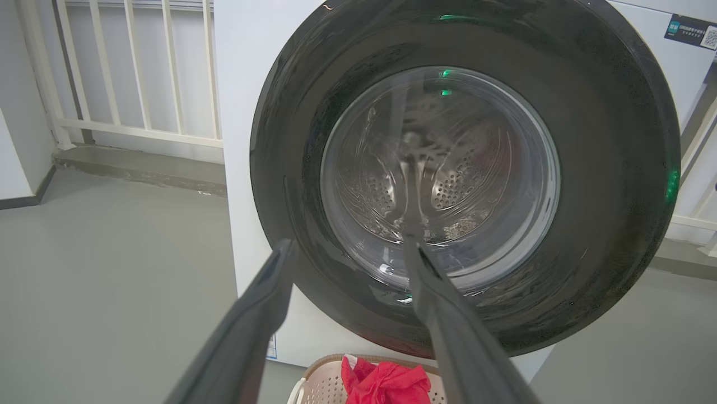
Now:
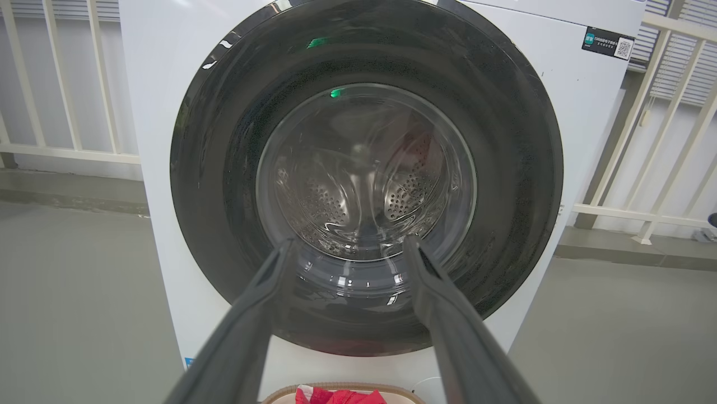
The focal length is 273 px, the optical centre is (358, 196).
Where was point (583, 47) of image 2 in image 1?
[667, 36]
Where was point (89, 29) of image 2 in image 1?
[162, 17]
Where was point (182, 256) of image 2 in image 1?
[250, 227]
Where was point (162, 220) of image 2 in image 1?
[236, 192]
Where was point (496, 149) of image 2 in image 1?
[566, 139]
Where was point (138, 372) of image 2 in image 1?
[200, 329]
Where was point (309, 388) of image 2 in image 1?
[353, 358]
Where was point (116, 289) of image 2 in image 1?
[181, 255]
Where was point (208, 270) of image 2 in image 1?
[274, 240]
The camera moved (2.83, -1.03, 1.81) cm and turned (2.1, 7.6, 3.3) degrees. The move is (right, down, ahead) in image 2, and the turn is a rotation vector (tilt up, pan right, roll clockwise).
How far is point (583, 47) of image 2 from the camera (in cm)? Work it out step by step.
Match in image 1: (667, 36)
Lens distortion: too large to triangulate
Estimated depth ≈ 29.3 cm
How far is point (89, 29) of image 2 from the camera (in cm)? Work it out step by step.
Match in image 1: (162, 17)
Lens distortion: too large to triangulate
Estimated depth ≈ 89.0 cm
